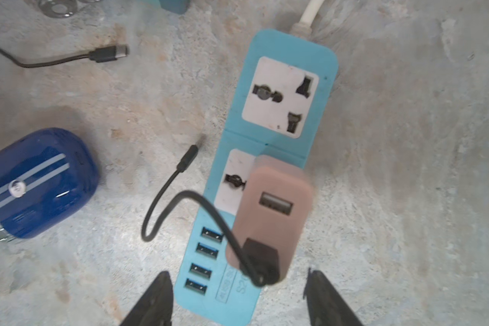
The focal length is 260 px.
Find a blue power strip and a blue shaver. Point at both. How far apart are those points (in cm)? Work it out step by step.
Blue power strip: pixel (213, 289), depth ≈ 15.3 cm
Blue shaver: pixel (36, 181), depth ≈ 16.0 cm
Offset across the image ≈ 12.5 cm
Depth offset = 16.0 − 15.3 = 0.7 cm
Distance = √(offset across the image² + depth offset²) = √(12.5² + 0.7²) = 12.5 cm
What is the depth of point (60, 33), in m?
0.183
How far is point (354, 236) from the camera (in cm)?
17.3
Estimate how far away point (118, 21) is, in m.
0.179
